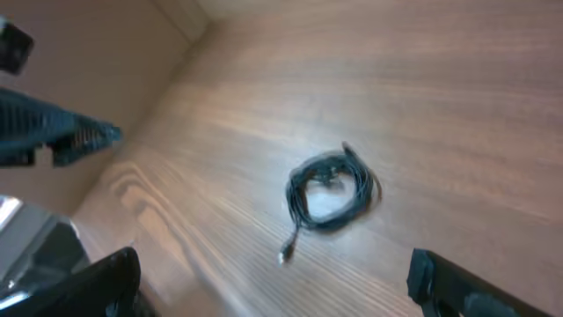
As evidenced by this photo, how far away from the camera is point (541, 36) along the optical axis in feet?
1.164

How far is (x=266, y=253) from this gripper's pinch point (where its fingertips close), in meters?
0.340

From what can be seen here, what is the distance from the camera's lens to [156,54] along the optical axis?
89.6 cm

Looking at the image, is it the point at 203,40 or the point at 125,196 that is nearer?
the point at 125,196

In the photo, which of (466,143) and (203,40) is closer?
(466,143)

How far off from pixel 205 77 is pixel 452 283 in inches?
32.51

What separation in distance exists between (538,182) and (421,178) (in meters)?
0.108

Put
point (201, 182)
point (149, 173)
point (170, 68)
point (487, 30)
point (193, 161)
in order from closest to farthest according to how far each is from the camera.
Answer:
1. point (487, 30)
2. point (201, 182)
3. point (193, 161)
4. point (149, 173)
5. point (170, 68)

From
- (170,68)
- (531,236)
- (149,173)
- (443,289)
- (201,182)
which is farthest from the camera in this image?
(170,68)

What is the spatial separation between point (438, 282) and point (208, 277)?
0.436 metres

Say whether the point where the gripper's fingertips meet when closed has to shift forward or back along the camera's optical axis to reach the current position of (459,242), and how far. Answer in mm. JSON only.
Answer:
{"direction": "forward", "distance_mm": 201}

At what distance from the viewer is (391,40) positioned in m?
0.490

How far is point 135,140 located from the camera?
2.830 feet

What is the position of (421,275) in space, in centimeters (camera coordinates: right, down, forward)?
(4.5, 3.7, 8.8)

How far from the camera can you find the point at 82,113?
79.7 centimetres

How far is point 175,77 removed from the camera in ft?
3.064

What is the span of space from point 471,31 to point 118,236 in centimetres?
78.7

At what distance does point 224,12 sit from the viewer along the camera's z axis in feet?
3.039

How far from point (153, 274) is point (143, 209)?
175 mm

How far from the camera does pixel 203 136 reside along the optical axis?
66.5cm

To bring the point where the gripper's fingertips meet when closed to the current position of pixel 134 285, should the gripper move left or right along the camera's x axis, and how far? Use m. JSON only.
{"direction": "left", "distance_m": 0.047}

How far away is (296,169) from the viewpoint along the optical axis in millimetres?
463

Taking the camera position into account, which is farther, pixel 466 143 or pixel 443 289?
pixel 466 143

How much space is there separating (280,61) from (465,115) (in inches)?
15.97

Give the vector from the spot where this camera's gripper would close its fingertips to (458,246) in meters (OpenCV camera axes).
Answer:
(0.187, 0.058, 0.199)

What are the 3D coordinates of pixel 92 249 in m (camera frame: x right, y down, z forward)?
(-0.453, 0.224, 0.689)

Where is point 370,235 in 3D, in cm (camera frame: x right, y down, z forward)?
(11.3, 9.5, 34.8)
